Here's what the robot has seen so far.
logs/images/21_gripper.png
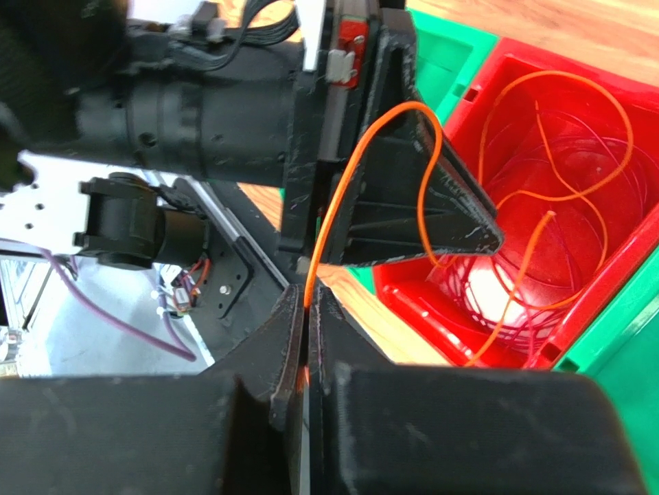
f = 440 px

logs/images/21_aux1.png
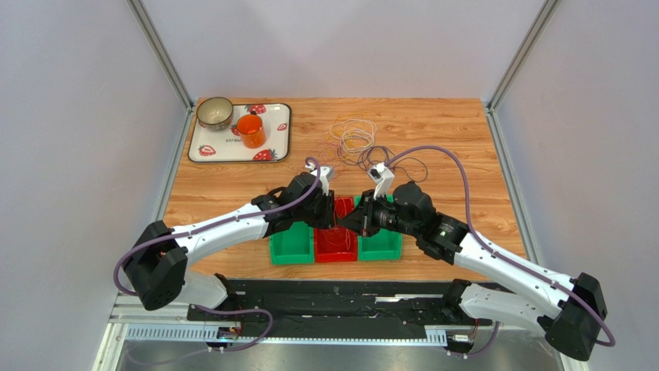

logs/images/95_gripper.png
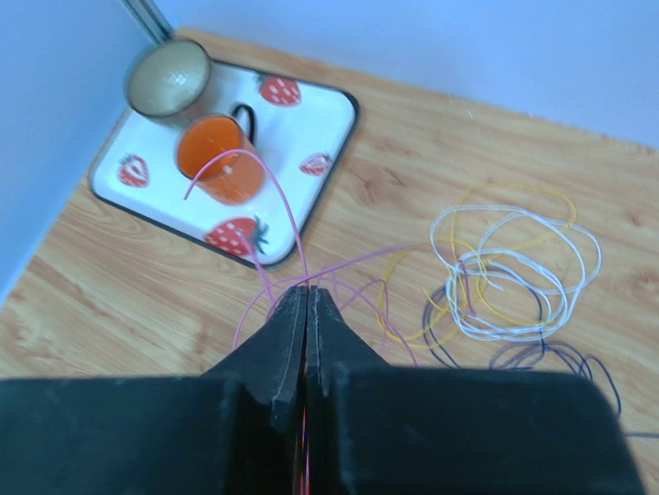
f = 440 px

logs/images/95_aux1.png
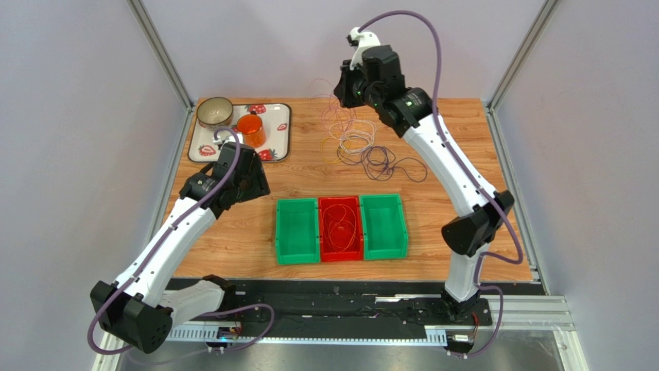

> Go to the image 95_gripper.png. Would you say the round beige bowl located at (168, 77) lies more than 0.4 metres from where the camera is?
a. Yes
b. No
a
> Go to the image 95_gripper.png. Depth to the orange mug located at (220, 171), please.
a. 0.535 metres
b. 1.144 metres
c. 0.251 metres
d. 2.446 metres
a
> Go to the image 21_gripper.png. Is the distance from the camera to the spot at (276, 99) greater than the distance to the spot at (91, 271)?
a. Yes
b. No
b
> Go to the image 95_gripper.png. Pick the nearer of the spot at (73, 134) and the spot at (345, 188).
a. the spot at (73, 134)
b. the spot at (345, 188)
b
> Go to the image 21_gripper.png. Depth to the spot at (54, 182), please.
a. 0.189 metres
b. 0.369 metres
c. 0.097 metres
b
